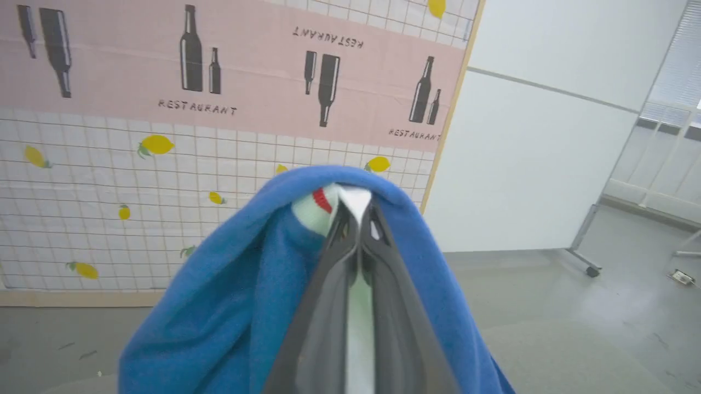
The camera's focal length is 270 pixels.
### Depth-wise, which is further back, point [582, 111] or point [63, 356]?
Probably point [582, 111].

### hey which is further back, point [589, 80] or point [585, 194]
Looks like point [585, 194].

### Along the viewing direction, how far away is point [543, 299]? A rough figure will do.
1.2 m, roughly.

